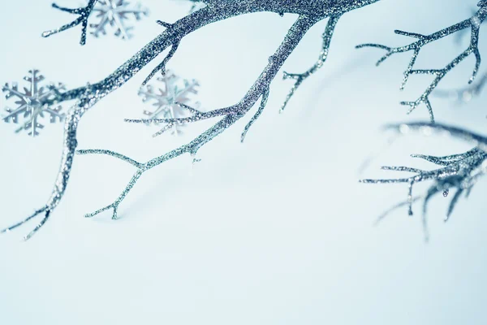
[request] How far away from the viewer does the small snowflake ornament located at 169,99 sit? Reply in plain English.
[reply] The depth of the small snowflake ornament located at 169,99 is 306 millimeters.
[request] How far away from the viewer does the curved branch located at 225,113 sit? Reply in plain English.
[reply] The depth of the curved branch located at 225,113 is 231 millimeters.
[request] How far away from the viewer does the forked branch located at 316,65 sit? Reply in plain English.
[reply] The depth of the forked branch located at 316,65 is 279 millimeters.
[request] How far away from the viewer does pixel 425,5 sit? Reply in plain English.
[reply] The depth of pixel 425,5 is 325 millimeters.
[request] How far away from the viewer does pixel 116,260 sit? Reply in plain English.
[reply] The depth of pixel 116,260 is 287 millimeters.
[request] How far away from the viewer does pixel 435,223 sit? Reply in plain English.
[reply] The depth of pixel 435,223 is 296 millimeters.
